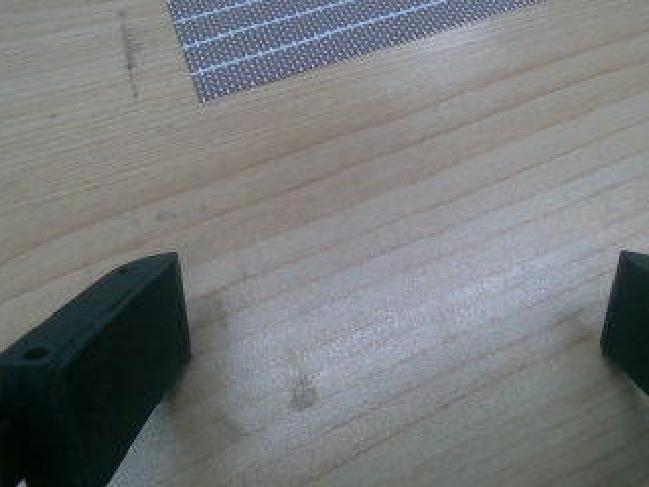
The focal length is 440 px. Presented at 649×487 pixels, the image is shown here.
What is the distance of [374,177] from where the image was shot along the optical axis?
0.120 m

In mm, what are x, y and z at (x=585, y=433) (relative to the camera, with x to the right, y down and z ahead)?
(56, 41, 91)

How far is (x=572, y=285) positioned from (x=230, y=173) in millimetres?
94

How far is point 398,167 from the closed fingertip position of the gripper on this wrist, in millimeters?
30

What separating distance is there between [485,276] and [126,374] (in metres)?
0.080

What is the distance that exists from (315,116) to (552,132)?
0.069m

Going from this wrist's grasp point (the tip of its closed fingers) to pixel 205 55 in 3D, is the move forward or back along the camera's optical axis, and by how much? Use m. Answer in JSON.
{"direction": "forward", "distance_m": 0.030}

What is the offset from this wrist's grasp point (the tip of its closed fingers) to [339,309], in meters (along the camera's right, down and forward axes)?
(-0.012, 0.008, -0.007)

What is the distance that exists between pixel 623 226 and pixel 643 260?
0.039 metres

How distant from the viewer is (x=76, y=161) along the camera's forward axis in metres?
0.128

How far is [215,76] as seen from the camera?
138mm

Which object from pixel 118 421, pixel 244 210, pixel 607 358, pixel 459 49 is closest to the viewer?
pixel 118 421

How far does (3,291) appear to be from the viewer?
0.370 feet

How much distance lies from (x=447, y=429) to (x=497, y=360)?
0.019 meters

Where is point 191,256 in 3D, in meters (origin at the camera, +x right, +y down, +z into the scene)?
(-0.033, 0.003, 0.113)

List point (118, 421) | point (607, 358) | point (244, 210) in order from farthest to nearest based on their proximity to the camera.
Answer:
point (244, 210), point (607, 358), point (118, 421)

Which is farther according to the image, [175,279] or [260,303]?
[260,303]

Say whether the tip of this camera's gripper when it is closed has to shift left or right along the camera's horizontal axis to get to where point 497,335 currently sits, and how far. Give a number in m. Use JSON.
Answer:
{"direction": "right", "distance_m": 0.025}

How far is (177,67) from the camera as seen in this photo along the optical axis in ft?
0.464

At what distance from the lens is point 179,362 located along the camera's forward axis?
0.096m

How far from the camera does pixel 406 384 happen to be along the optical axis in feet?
0.319

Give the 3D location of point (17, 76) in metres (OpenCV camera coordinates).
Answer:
(-0.097, -0.053, 0.144)

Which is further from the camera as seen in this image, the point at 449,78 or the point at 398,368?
the point at 449,78

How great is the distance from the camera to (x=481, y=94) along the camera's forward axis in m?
0.130

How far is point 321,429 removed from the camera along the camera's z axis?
0.095m

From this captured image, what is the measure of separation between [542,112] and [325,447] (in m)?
0.109
